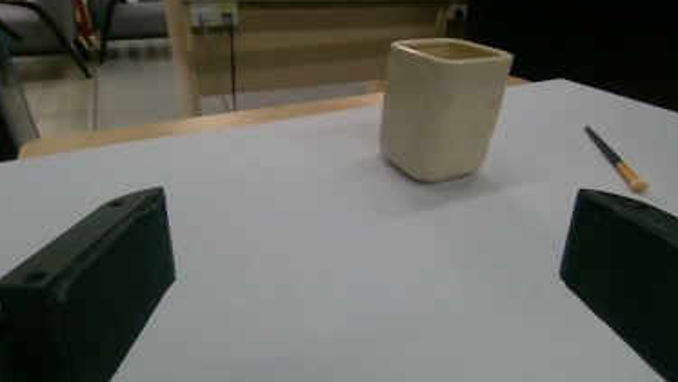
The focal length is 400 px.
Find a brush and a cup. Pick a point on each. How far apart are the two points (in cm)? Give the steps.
Brush: at (615, 159), depth ≈ 39.6 cm
Cup: at (442, 108), depth ≈ 30.6 cm
Gap across the image ≈ 20.6 cm
Depth gap = 39.6 - 30.6 = 9.0 cm
Total distance = √(gap across the image² + depth gap²) = √(20.6² + 9.0²) = 22.5 cm
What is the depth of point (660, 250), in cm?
7.0
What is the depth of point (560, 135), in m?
0.455
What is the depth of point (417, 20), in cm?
178.1
